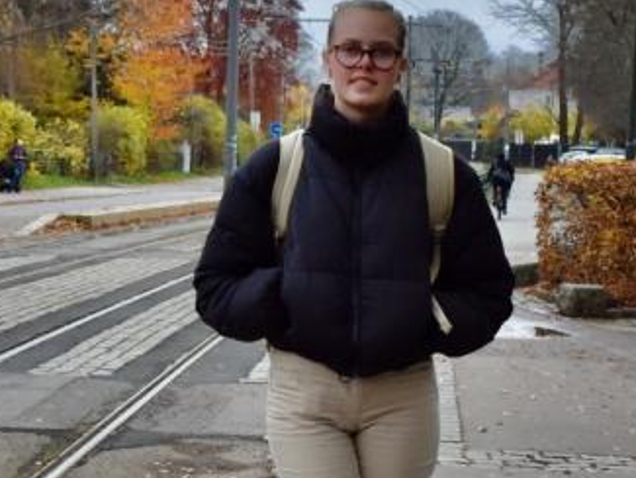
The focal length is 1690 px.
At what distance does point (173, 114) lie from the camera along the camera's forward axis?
256 ft

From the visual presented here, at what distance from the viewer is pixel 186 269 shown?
24125 mm

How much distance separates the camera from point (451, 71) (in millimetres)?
72284

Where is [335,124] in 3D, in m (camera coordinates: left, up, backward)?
(-0.04, 0.25, -3.69)

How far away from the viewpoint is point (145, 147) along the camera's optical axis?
72.4 meters

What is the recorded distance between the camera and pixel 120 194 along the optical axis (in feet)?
179

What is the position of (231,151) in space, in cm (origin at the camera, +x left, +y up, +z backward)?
(177, 178, -3477)

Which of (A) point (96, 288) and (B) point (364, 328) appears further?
(A) point (96, 288)

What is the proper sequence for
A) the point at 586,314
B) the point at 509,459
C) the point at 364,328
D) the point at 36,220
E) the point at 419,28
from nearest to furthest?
the point at 364,328 → the point at 509,459 → the point at 586,314 → the point at 36,220 → the point at 419,28

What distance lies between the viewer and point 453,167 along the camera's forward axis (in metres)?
3.84

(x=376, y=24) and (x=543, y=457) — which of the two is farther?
(x=543, y=457)

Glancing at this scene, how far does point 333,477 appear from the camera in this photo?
372 centimetres

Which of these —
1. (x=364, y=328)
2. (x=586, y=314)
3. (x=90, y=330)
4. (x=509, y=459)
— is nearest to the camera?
(x=364, y=328)

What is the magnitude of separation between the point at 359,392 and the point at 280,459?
0.26m

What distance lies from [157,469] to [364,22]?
18.3 ft

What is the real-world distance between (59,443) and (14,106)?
49.1m

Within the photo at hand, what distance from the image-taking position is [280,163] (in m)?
3.82

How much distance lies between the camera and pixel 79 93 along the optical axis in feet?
246

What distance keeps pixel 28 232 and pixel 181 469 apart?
24947mm

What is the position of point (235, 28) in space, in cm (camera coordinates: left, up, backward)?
(173, 440, -3566)

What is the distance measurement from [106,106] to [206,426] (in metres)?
61.8

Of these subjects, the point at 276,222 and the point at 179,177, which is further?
the point at 179,177

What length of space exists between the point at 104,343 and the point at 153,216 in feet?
86.0
